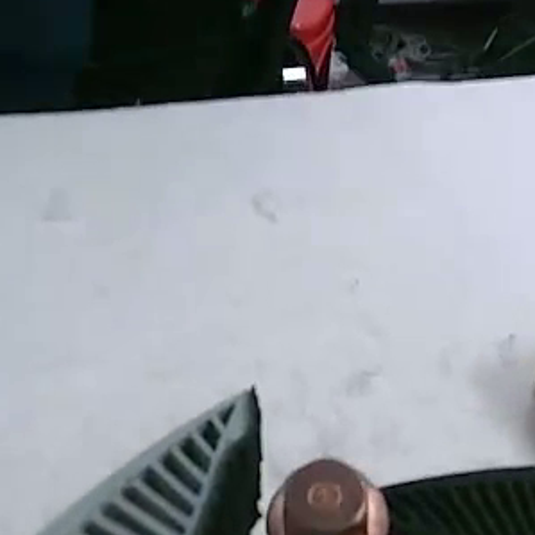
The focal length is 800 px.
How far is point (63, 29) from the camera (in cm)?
53.7
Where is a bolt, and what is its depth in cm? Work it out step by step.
Location: (324, 494)
Endpoints: (283, 508), (365, 508)
Span in the image = 365 − 283 = 82 px
Real span ≈ 1.4 cm
Depth = focal length × real span / span in the image = 800 × 1.4 / 82 = 13.7 cm
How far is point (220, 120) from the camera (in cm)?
54.1
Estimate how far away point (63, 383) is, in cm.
34.1
